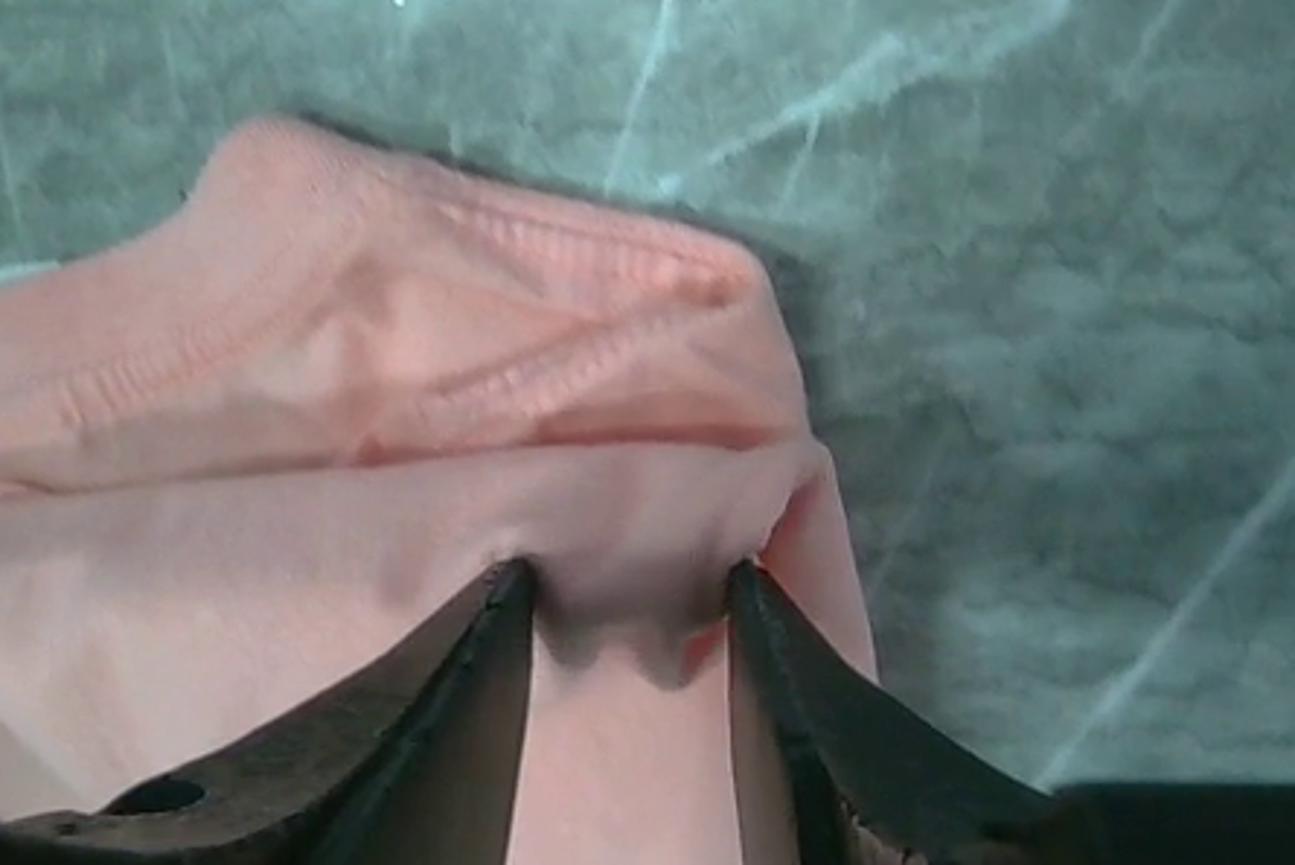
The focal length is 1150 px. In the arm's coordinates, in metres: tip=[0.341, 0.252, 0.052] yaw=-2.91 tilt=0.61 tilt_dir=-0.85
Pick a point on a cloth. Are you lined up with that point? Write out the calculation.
Cloth: at (56, 528)
Spot straight below the gripper: (671, 537)
Offset right in the picture ≈ -0.112 m
Offset up in the picture ≈ -0.013 m
Picture right, in the arm's axes = (cos(yaw), sin(yaw)) = (cos(-2.91), sin(-2.91)) = (-0.973, -0.230)
Picture up, in the arm's axes = (-sin(yaw), cos(yaw)) = (0.230, -0.973)
Move = offset right × picture right + offset up × picture up = -0.112 × (-0.973, -0.230) + (-0.013) × (0.230, -0.973) = (0.106, 0.038) m
New position = tip + move = (0.341, 0.252) + (0.106, 0.038) = (0.447, 0.290) m
Length of the move = √(0.106² + 0.038²) = 0.113 m
Lined up (within 0.02 m)? 0.113 ≥ 0.02, so no
